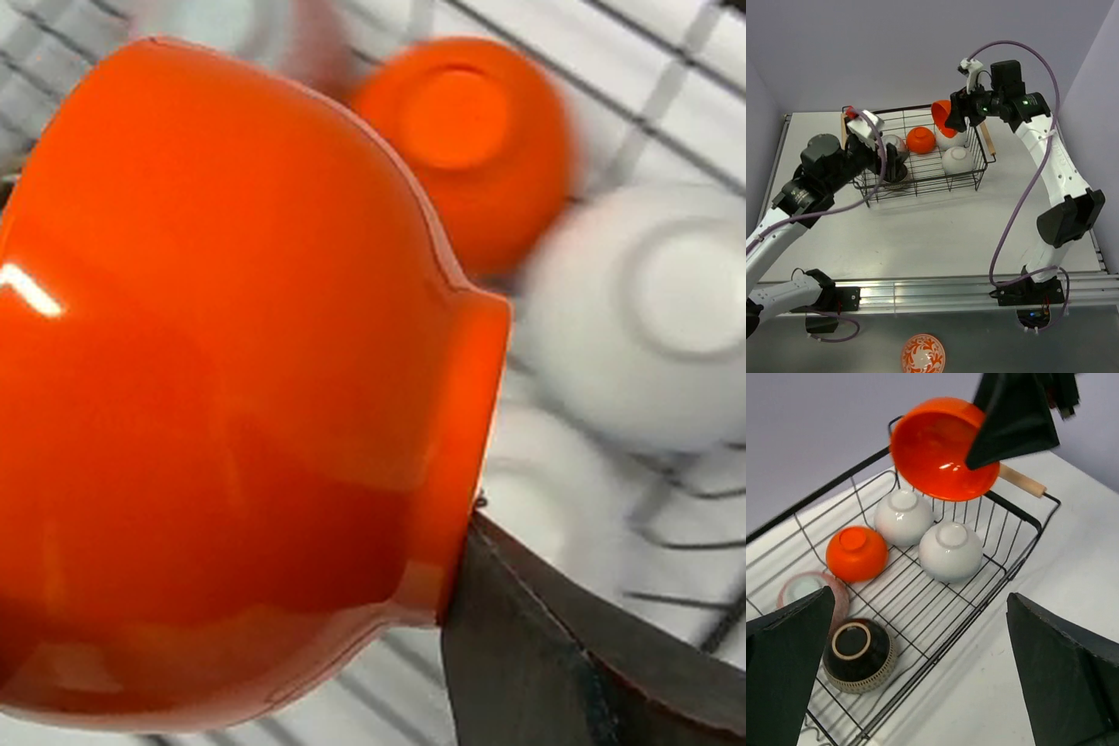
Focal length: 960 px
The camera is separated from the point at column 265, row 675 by 4.7 inches.
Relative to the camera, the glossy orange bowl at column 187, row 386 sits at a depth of 4.2 inches.
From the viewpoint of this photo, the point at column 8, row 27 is 19.9 inches away.
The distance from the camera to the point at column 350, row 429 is 4.5 inches.
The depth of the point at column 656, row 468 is 17.4 inches.
